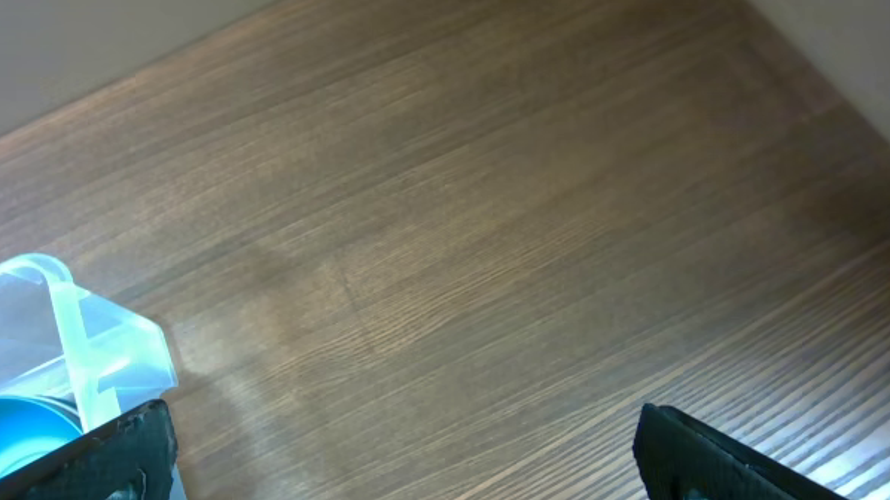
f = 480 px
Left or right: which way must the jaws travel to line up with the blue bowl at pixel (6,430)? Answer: left
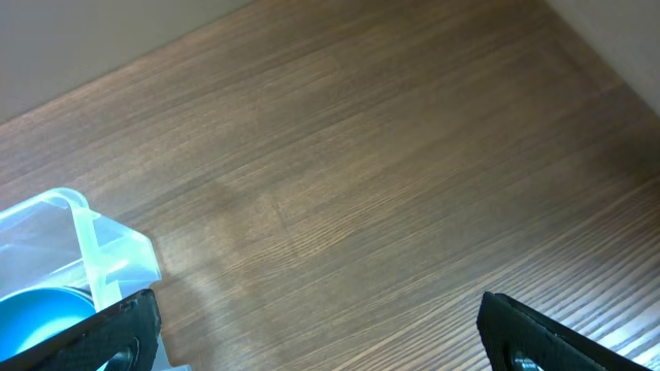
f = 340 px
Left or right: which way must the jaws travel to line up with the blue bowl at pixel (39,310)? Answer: left
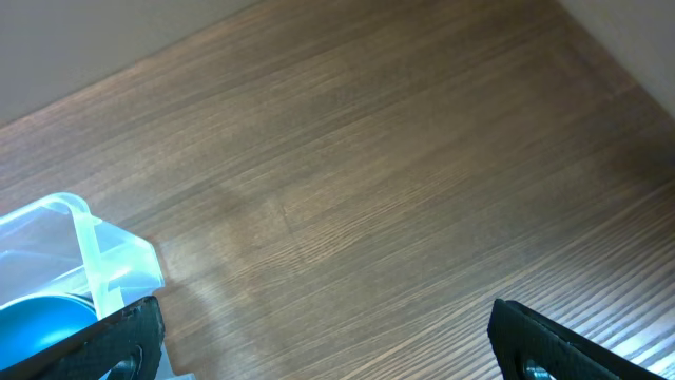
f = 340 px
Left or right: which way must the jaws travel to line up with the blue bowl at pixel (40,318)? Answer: left
